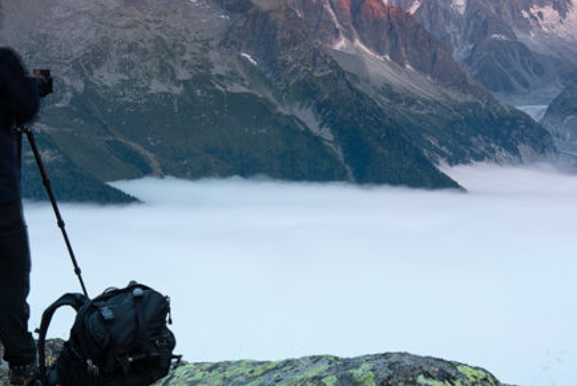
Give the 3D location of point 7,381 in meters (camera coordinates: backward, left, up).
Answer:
(-13.02, 4.78, -3.29)

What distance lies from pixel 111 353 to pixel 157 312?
851 mm

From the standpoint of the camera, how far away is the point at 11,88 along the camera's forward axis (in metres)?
10.7

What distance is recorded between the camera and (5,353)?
12.3m

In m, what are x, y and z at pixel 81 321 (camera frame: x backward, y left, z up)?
(-9.25, 2.53, -1.62)

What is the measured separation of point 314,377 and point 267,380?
4.47ft

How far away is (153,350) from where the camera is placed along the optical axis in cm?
937

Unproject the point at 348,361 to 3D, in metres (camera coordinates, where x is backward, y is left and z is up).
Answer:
(-6.90, -0.64, -1.70)

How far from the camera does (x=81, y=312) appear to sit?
31.3 feet

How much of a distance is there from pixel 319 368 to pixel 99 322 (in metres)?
3.25

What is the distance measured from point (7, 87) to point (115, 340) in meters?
4.18

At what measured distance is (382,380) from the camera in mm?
6014

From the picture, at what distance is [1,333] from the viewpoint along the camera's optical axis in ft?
39.2

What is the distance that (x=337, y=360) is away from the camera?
7736 mm

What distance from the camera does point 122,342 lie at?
913 cm

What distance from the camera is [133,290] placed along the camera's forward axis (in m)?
10.2
